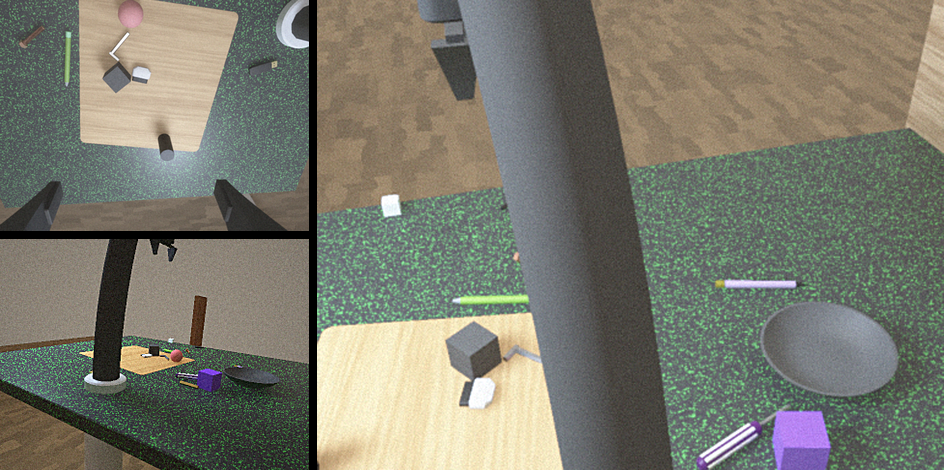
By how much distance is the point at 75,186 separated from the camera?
56.2cm

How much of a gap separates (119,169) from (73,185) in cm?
13.2

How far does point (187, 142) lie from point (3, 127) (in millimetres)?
422

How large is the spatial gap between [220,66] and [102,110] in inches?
10.28

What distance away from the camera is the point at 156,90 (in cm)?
45.1

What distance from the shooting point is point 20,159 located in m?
0.509

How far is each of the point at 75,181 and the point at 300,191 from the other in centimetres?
202.4

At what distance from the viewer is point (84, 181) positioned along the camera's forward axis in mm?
557

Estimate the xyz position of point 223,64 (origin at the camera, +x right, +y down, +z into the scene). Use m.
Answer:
(0.137, -0.102, 0.437)

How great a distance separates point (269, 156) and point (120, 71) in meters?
0.433

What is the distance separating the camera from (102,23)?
0.383 m

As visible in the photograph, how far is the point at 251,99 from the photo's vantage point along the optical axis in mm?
480

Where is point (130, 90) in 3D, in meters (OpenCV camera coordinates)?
(-0.051, -0.052, 0.447)

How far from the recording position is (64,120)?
46.9cm

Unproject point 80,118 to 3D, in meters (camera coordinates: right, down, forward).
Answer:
(-0.163, 0.006, 0.468)

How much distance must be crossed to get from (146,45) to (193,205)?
1768mm

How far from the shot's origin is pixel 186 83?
1.476 feet

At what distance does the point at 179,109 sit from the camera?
0.477 meters
